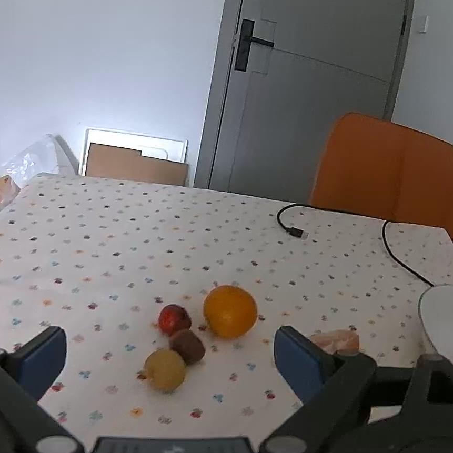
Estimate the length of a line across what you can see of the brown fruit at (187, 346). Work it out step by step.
Physical size ≈ 2.6 cm
Endpoints: (175, 333), (201, 360)
Size in pixels = √((201 - 175)² + (360 - 333)²) = 37 px
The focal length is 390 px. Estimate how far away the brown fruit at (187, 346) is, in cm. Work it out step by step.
Depth = focal length · physical size / size in pixels = 390 · 2.6 / 37 = 27.4 cm
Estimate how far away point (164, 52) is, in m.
1.55
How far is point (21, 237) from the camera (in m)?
0.39
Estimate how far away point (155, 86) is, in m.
1.62
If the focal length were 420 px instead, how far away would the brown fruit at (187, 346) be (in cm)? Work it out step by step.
Depth = focal length · physical size / size in pixels = 420 · 2.6 / 37 = 29.5 cm
